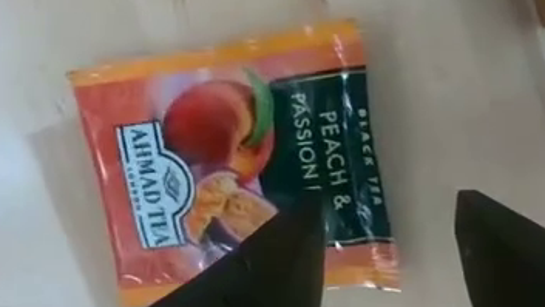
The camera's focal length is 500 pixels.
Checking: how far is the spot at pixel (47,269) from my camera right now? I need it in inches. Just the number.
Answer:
6.1
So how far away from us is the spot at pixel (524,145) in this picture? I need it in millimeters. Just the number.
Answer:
112
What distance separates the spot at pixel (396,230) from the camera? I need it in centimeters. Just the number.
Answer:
12.5
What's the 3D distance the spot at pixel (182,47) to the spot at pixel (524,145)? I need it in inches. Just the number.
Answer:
3.4
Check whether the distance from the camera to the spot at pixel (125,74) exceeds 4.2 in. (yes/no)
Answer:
yes
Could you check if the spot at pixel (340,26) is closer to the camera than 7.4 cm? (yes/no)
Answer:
no
